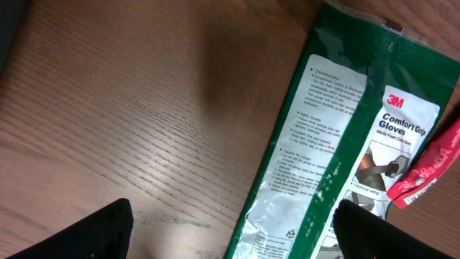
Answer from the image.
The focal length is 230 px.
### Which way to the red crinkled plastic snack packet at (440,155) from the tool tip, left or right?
Right!

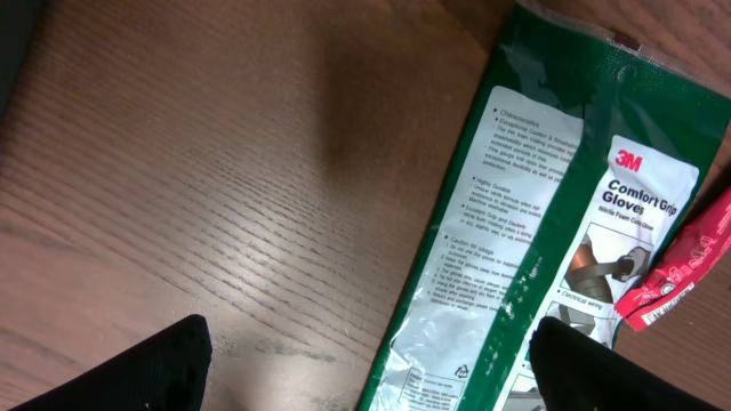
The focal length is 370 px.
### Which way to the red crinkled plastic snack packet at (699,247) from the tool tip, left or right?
Right!

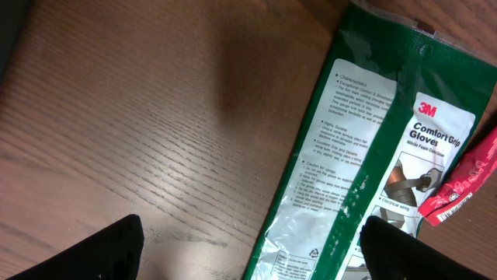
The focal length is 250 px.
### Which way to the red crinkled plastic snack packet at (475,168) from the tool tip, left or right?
Right!

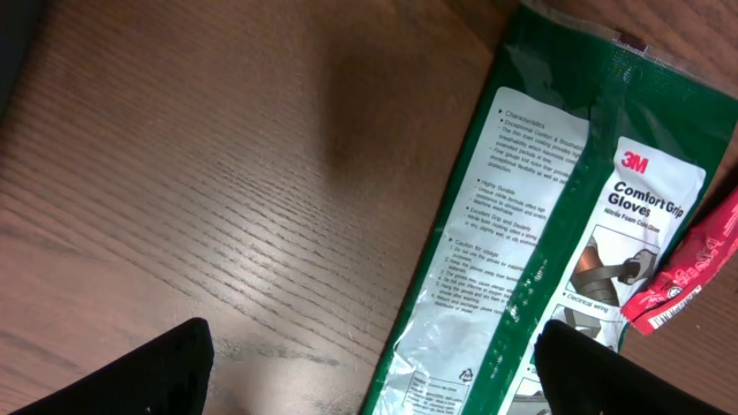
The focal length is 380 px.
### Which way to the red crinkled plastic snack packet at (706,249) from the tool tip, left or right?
Right!

